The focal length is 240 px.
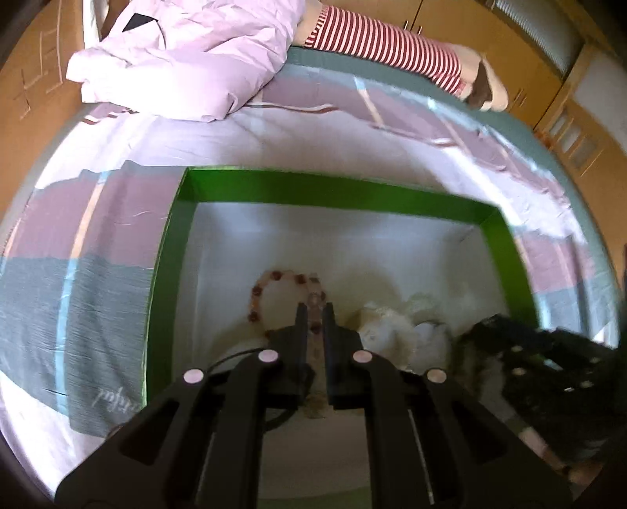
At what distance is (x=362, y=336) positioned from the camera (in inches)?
5.29

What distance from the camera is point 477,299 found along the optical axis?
205 millimetres

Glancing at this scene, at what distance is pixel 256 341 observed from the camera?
158 millimetres

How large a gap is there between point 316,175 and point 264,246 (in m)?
0.07

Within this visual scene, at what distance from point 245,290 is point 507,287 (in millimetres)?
235

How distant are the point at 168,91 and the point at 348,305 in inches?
12.47

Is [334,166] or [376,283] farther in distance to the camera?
[334,166]

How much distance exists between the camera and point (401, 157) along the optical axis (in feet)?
0.98

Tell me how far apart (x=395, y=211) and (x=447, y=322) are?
11.5 centimetres

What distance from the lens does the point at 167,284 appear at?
114 mm

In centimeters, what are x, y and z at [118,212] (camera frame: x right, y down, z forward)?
(-19.6, -3.7, 18.2)

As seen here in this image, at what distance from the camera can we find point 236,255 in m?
0.19

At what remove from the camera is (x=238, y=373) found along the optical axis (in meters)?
0.07

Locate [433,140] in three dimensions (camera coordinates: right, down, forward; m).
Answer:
(0.211, -0.190, 0.354)

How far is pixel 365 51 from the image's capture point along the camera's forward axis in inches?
21.21

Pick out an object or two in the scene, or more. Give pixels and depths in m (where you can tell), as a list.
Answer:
- green box (336, 193): 0.167 m
- striped bed sheet (90, 219)
- red-and-pink bead bracelet (274, 282)
- pale pink bead bracelet (314, 299)

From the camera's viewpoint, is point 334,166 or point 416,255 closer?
point 416,255

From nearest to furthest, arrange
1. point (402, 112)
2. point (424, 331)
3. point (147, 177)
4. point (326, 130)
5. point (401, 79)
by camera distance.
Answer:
point (424, 331), point (147, 177), point (326, 130), point (402, 112), point (401, 79)
